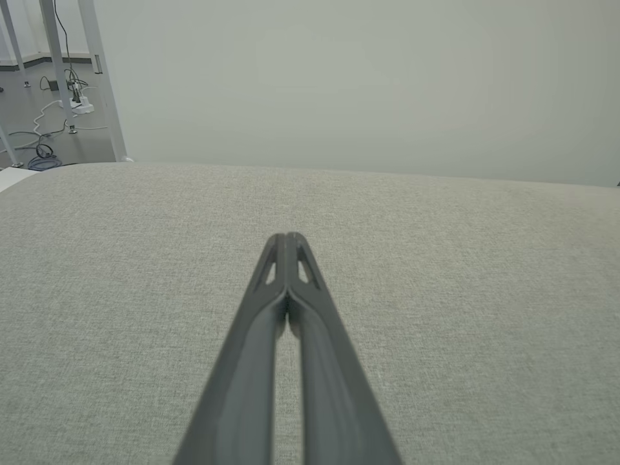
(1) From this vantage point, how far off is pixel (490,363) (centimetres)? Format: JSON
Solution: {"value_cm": 23.0}
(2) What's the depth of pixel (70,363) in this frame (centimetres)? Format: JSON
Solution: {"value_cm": 18.7}
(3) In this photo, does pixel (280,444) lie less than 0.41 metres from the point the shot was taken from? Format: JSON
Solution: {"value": true}
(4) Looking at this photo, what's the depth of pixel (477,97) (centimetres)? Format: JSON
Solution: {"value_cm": 62.6}
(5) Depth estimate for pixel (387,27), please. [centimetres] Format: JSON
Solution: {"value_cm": 54.0}
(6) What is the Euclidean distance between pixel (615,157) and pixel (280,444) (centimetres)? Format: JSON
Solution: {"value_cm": 92.2}
